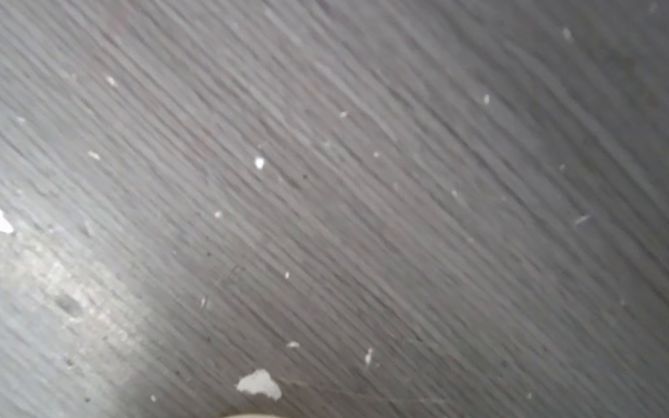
camera range to the point at (287, 322): 0.103 metres
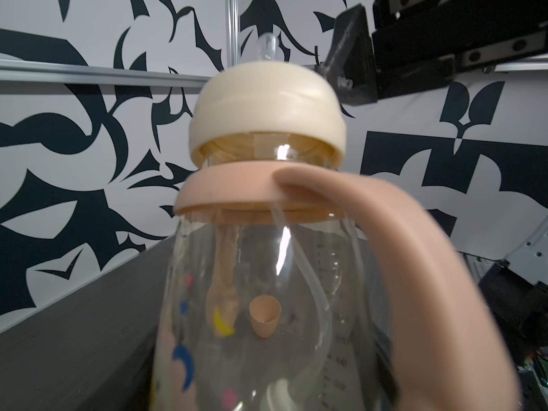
camera range to the point at (39, 154): 0.406 metres
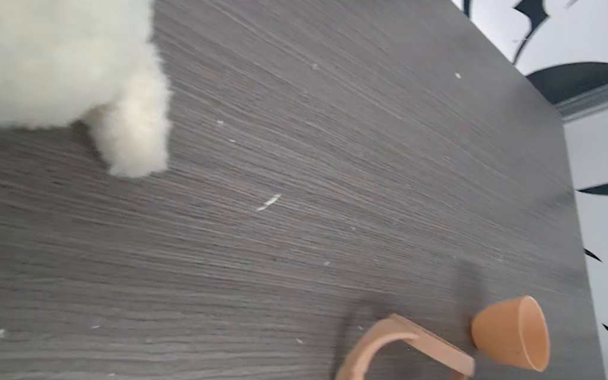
camera range to the peach dome cap at (514, 333): 0.369 metres
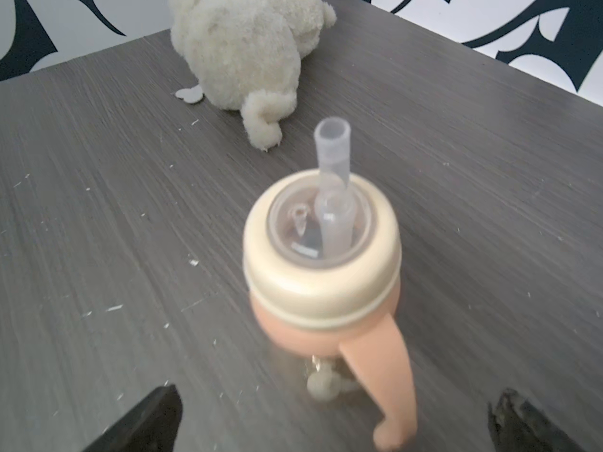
camera range to the point at (476, 195): 0.267 metres
